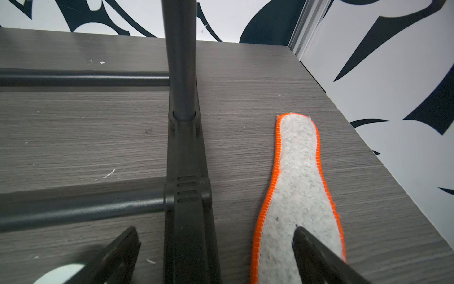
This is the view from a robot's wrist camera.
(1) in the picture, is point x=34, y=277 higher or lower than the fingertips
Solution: lower
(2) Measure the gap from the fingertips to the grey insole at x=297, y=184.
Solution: about 10.9 centimeters
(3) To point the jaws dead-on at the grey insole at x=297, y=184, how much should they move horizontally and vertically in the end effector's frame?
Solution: 8.2 centimeters to the right and 2.2 centimeters down
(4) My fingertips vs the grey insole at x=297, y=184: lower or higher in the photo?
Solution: lower
